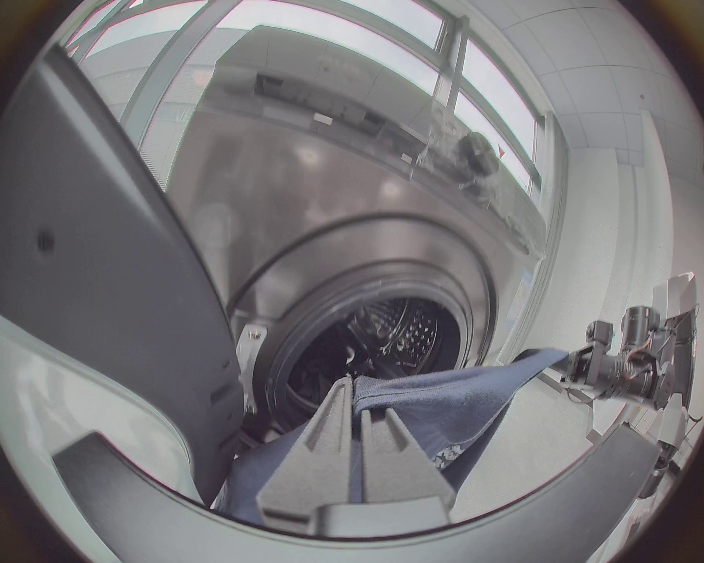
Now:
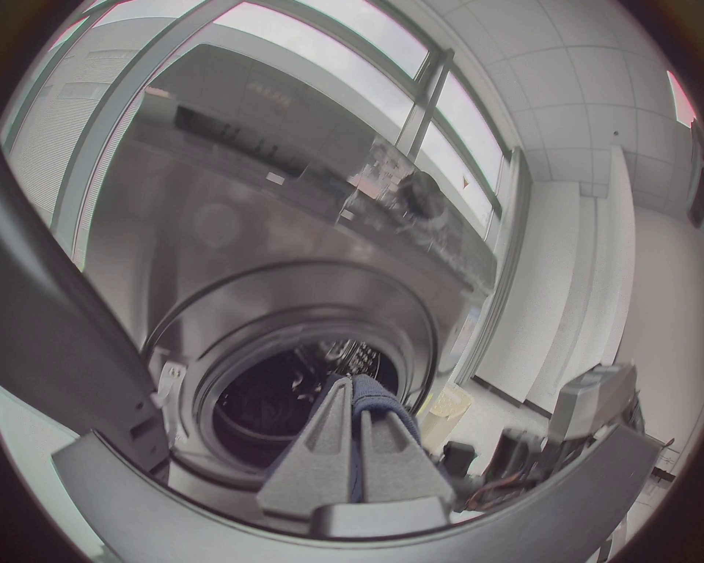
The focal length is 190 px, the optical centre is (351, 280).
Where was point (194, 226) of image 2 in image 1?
[276, 183]
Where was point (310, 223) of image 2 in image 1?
[385, 177]
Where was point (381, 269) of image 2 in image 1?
[447, 224]
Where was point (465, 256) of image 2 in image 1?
[519, 215]
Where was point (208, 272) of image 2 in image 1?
[291, 226]
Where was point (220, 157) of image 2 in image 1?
[297, 119]
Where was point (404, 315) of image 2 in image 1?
[467, 273]
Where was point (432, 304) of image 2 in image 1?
[492, 263]
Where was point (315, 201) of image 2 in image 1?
[389, 157]
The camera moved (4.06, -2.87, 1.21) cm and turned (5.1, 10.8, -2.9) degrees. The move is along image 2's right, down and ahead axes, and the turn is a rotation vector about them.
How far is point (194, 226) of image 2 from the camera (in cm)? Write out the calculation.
In image 1: (276, 183)
Lens distortion: too large to triangulate
Depth ≈ 11.9 cm
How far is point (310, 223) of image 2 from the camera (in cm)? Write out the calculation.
In image 1: (385, 177)
Lens distortion: too large to triangulate
Depth ≈ 16.1 cm
